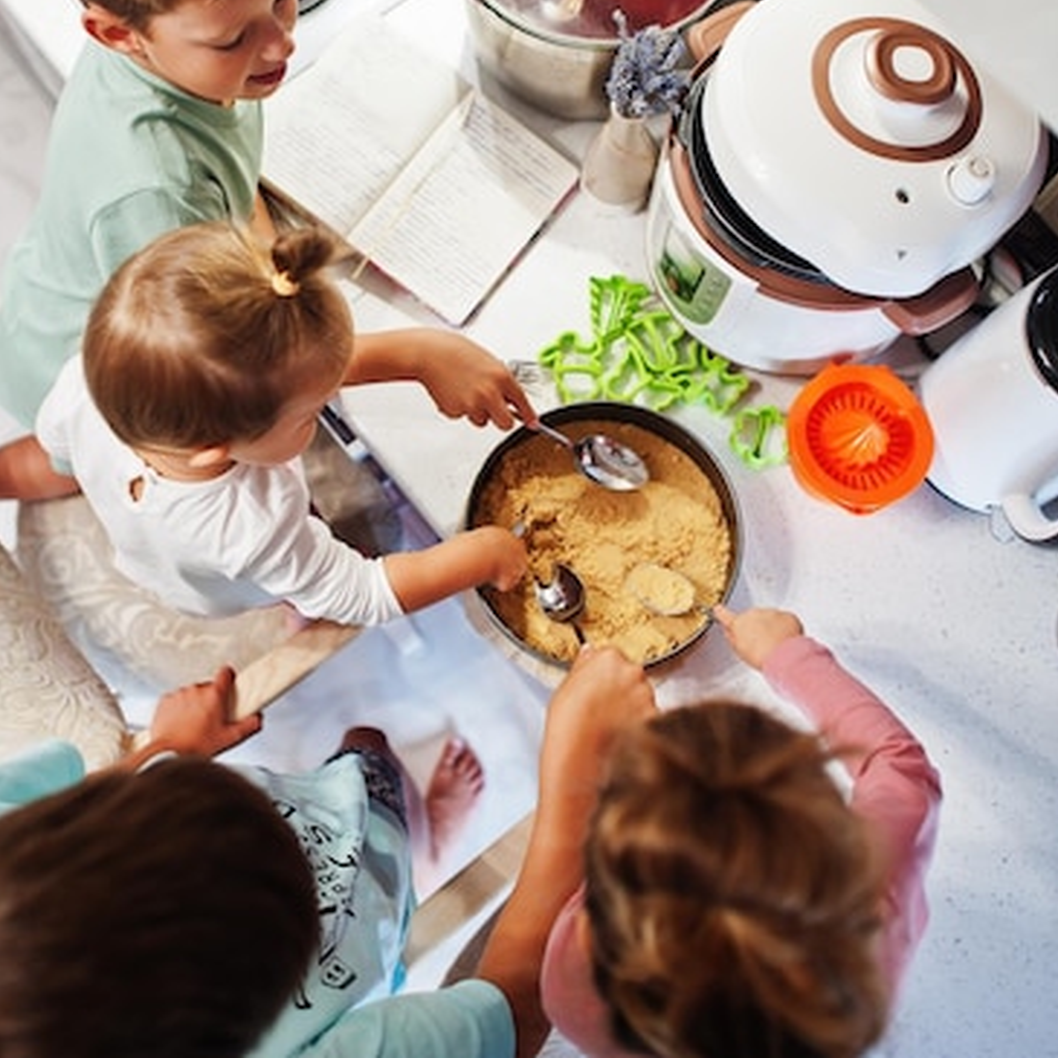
**Give me the width of the metal spoon at (604,459), please. Report lengths in m. Digits only.**
0.04

**depth from camera for the open recipe book at (413,166)
Report lengths in m. Digits only.**
1.33

**What's the length of the vector from the open recipe book at (413,166) to the mint green t-shirt at (111,207) in m? Digits only.**
0.28

